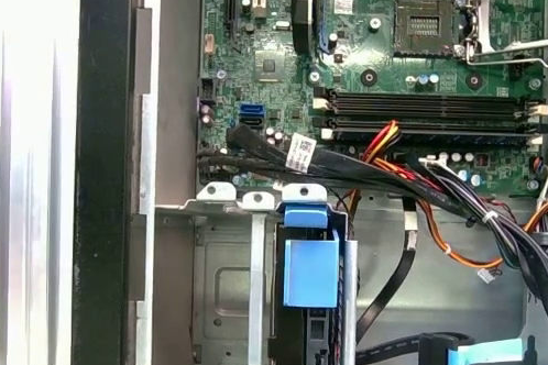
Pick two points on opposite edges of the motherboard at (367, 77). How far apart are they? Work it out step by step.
True size ~ 24.2 cm
Endpoints: (201, 77), (543, 77)
Size in the image = 543 - 201 = 342 px
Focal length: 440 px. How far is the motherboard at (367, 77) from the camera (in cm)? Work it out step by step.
Depth = focal length * true size / size in the image = 440 * 24.2 / 342 = 31.1 cm
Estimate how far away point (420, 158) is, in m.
0.288
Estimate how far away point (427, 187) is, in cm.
25.1
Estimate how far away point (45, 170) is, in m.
0.327
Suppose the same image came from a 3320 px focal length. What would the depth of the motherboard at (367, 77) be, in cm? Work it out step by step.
Depth = focal length * true size / size in the image = 3320 * 24.2 / 342 = 234.9 cm
